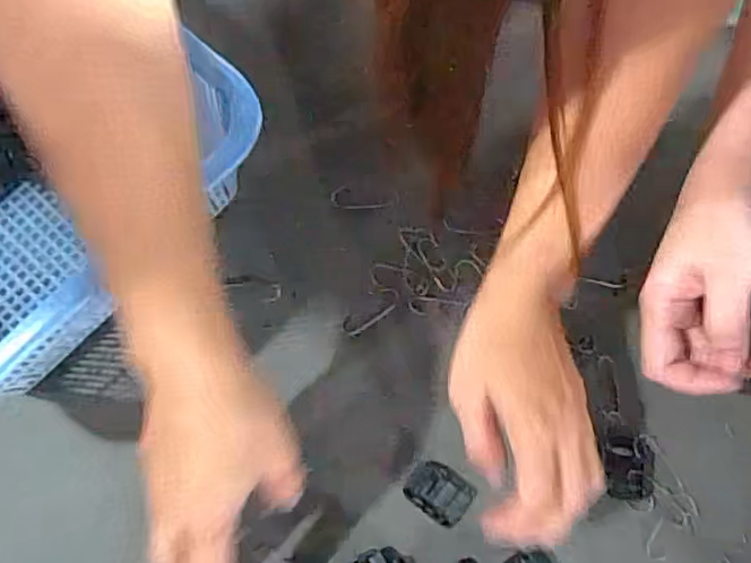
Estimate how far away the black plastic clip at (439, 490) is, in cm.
39.9
